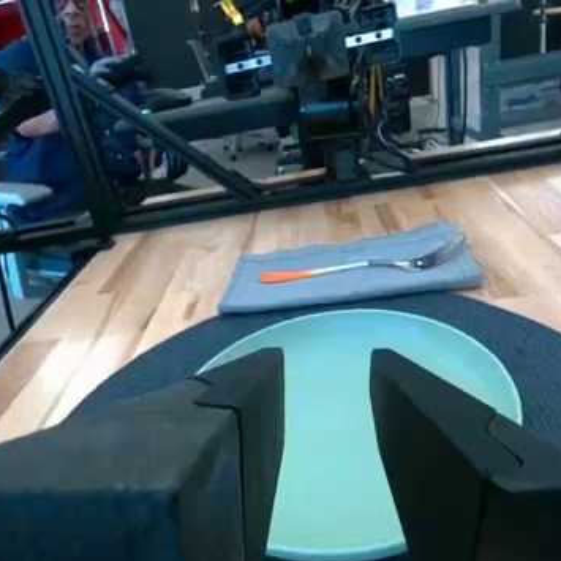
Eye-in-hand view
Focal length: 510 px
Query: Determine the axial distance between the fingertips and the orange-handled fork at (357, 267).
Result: 385 millimeters
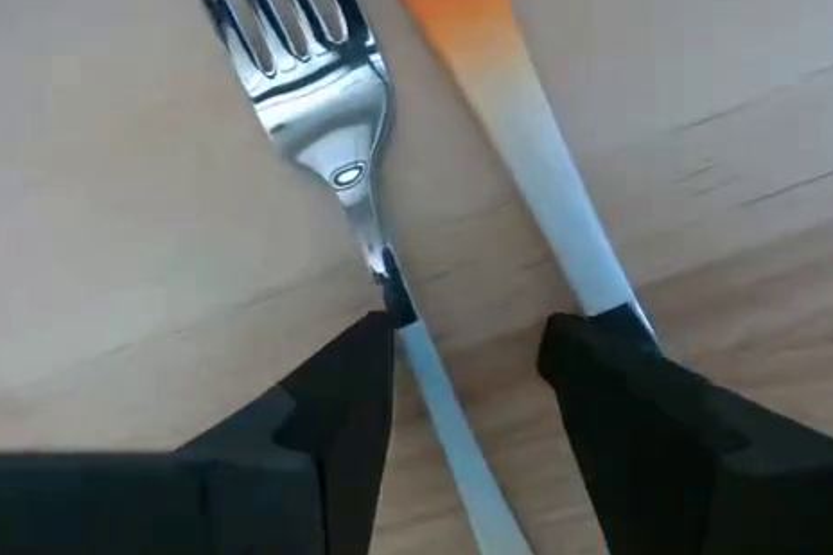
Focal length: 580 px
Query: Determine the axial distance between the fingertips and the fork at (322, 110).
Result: 8 millimeters
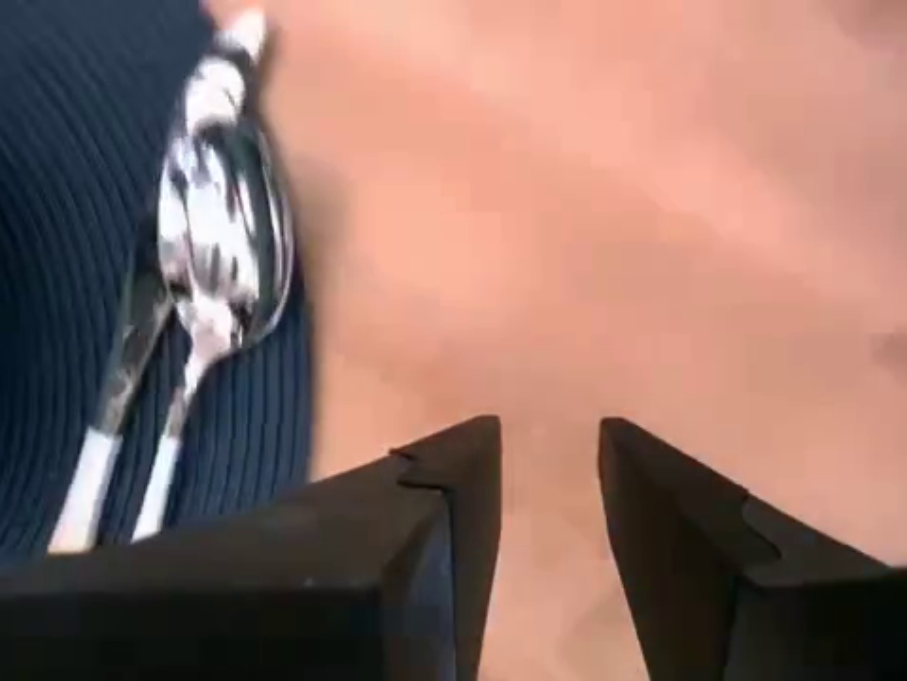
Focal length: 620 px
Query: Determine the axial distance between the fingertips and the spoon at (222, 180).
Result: 84 millimeters
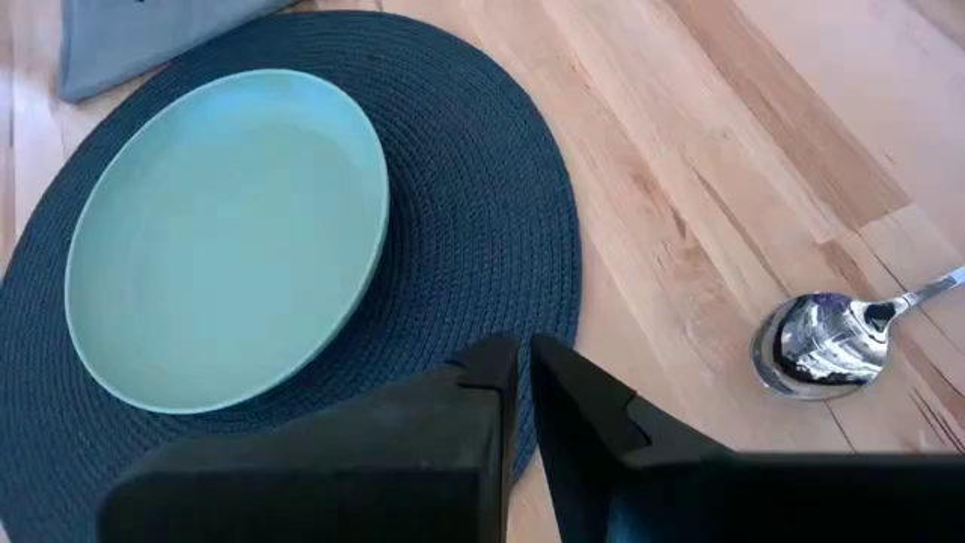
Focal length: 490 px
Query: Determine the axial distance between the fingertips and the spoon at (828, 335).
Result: 72 millimeters
